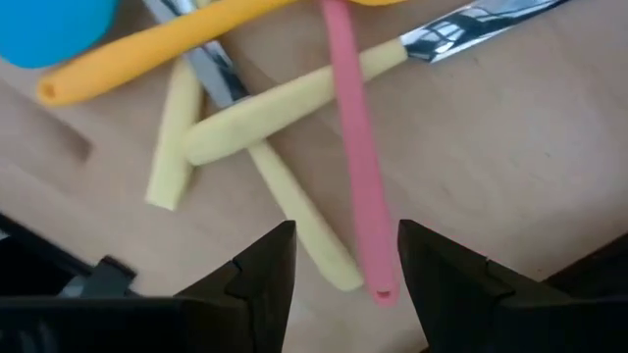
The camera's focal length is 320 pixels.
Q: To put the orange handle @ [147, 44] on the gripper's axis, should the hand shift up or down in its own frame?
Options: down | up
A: up
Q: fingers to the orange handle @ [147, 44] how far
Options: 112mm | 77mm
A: 112mm
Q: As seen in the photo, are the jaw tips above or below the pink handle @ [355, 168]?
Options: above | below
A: below
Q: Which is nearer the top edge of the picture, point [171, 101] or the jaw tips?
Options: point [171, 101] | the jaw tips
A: point [171, 101]
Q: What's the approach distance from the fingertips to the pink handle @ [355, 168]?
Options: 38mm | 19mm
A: 38mm
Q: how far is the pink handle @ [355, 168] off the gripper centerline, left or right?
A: Right by 7mm.
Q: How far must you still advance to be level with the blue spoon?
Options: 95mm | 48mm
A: 48mm
